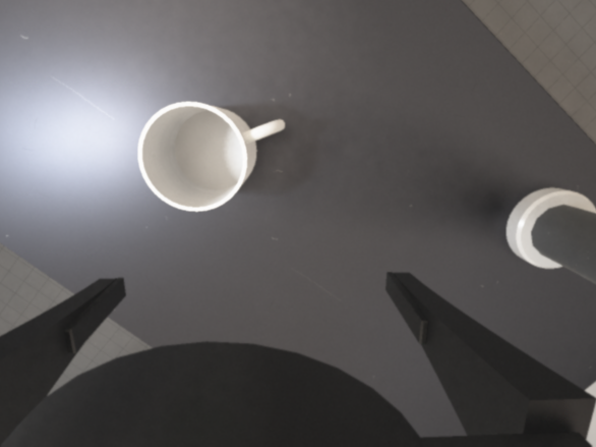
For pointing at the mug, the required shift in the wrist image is up.
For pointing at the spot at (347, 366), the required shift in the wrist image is down.
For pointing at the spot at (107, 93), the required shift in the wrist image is up.
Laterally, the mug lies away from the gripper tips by 78 millimetres to the left.
